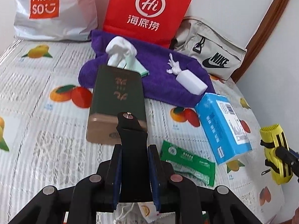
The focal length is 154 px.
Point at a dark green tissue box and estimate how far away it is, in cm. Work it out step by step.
Location: (117, 96)
Edge pixels: (90, 102), (144, 110)
Size in pixels = √((144 - 90)² + (110 - 102)²) = 55 px
Actual size ≈ 7.6 cm
Depth = focal length · actual size / size in pixels = 154 · 7.6 / 55 = 21.3 cm
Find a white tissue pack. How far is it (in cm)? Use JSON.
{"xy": [191, 81], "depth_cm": 38.3}
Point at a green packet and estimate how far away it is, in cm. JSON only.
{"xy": [187, 164], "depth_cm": 25.0}
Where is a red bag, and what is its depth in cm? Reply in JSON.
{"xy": [149, 2], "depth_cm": 35.2}
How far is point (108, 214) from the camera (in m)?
0.165
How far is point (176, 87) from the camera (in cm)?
39.0
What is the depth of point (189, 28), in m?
0.448
